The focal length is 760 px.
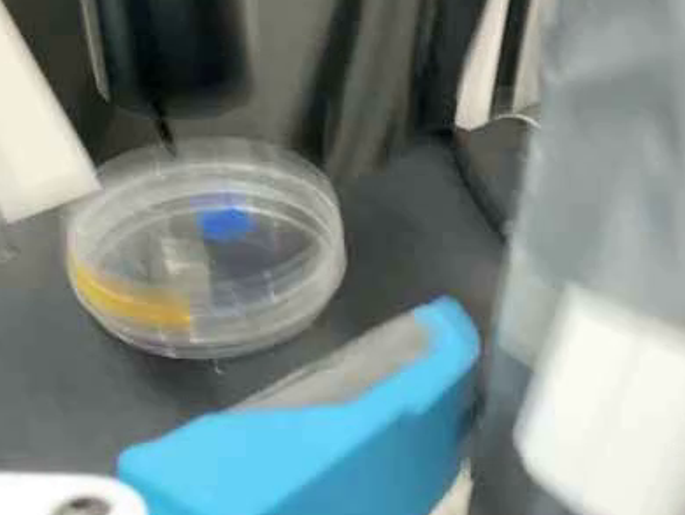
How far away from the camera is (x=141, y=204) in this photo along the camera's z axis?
28.7 centimetres

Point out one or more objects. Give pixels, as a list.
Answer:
- yellow band (129, 297)

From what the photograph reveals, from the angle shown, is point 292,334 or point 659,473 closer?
point 659,473

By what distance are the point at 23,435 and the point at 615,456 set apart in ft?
0.588

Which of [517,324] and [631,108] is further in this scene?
[517,324]

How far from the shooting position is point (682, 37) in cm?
8.0

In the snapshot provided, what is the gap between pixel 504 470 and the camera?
0.505 ft

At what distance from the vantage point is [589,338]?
9.2 centimetres

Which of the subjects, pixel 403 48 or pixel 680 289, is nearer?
pixel 680 289

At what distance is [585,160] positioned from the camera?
94 mm

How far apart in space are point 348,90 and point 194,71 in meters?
0.855

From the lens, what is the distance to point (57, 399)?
0.230m

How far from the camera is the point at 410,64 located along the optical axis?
1.075 meters

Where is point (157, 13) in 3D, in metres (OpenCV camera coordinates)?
(-0.048, -0.063, 0.195)

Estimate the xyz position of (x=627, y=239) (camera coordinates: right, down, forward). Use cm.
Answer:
(3.3, -0.2, 8.8)

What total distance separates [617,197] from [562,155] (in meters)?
0.011

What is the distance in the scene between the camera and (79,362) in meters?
0.242

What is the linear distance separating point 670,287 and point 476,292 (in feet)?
0.608
